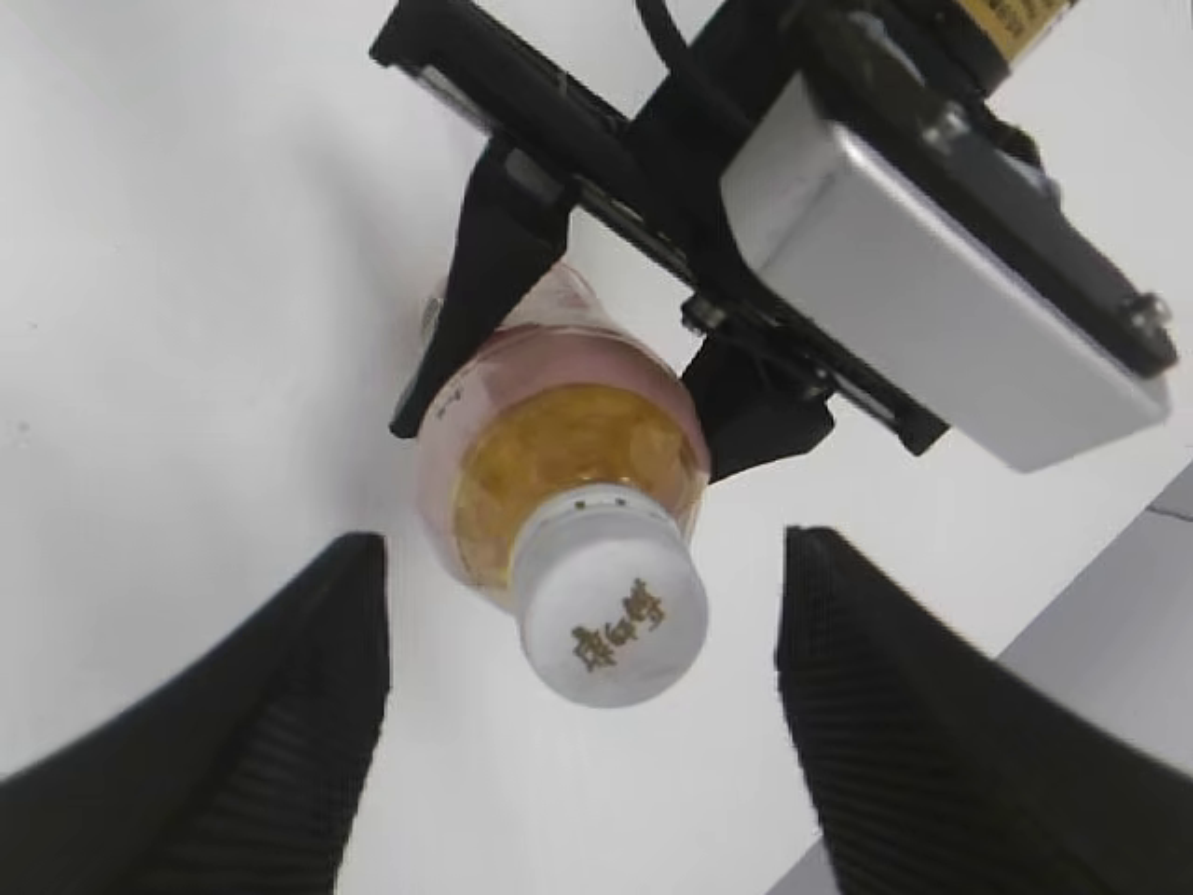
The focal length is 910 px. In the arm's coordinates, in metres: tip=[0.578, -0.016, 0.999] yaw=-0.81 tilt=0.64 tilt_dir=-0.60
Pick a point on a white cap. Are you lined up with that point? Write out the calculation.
White cap: pixel (610, 601)
Where the gripper would land if lowered vertically: (156, 321)
Offset right in the image ~ 0.022 m
Offset up in the image ~ -0.016 m
Image right, in the arm's axes = (cos(yaw), sin(yaw)) = (cos(-0.81), sin(-0.81)) = (0.689, -0.724)
Image up, in the arm's axes = (-sin(yaw), cos(yaw)) = (0.724, 0.689)
Move = offset right * image right + offset up * image up = 0.022 * (0.689, -0.724) + (-0.016) * (0.724, 0.689) = (0.004, -0.027) m
Goal = tip + move = (0.578, -0.016) + (0.004, -0.027) = (0.582, -0.043) m
Length of the move = sqrt(0.004**2 + (-0.027)**2) = 0.027 m
Lined up (within 0.02 m)? 0.027 >= 0.02, so no
